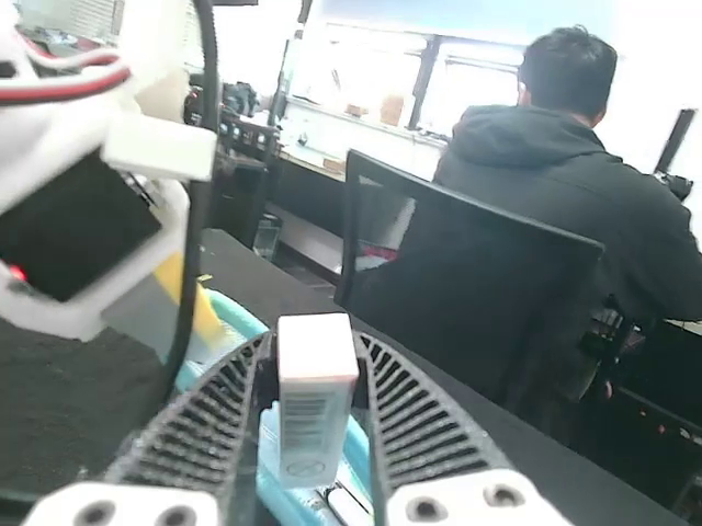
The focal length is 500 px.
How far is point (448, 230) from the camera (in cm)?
69.1
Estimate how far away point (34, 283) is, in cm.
11.5
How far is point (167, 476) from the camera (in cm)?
8.1
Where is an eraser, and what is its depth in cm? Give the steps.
Pixel: (316, 400)
Opposite edges: (278, 401), (351, 400)
Apparent size = sqrt((351 - 278)**2 + (401 - 400)**2) = 73 px
Actual size ~ 1.7 cm
Distance = focal length * actual size / apparent size = 500 * 1.7 / 73 = 11.6 cm
